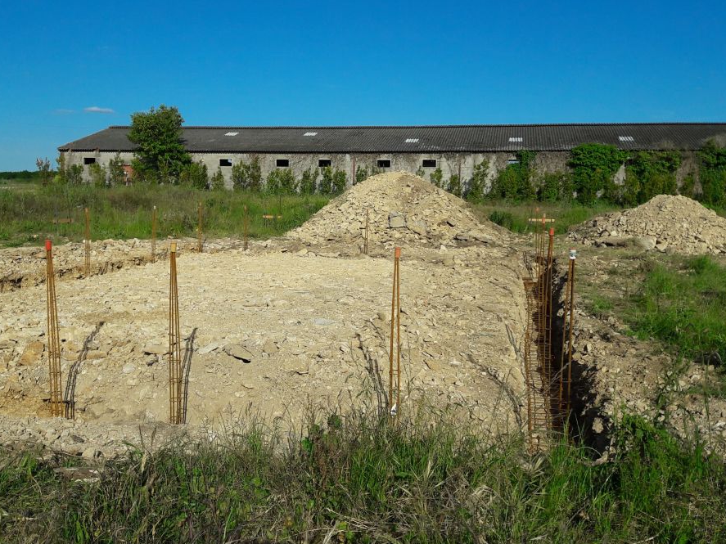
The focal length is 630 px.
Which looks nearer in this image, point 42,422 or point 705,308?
point 42,422

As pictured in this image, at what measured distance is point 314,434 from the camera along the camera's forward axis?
3.45 m

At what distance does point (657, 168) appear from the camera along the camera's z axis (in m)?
23.5

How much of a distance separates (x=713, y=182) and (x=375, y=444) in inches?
912

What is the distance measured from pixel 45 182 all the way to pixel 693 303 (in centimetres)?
2156

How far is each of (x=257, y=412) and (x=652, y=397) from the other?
3.02 metres

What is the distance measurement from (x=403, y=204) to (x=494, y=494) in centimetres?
1298

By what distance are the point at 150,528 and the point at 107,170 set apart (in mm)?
26126

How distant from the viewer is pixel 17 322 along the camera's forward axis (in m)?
6.13

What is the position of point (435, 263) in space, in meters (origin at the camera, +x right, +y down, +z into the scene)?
(1.31, -0.15, 11.45)

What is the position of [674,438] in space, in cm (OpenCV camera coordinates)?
(189, 101, 388)

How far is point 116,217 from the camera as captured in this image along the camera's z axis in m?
15.0

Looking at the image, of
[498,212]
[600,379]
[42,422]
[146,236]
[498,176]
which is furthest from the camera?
[498,176]

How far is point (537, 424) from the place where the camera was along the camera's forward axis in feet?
17.1

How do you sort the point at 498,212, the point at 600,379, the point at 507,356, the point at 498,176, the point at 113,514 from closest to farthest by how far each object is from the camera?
the point at 113,514, the point at 600,379, the point at 507,356, the point at 498,212, the point at 498,176

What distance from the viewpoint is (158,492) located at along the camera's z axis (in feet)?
10.1

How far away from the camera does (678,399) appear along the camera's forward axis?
190 inches

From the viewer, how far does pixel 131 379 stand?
5.15 m

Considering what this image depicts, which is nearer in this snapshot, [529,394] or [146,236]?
[529,394]

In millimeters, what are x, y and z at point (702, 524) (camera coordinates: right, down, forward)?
(1620, 1207, 3066)

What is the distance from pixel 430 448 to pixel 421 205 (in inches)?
491

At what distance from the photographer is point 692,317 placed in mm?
6727

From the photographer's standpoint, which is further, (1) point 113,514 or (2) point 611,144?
(2) point 611,144
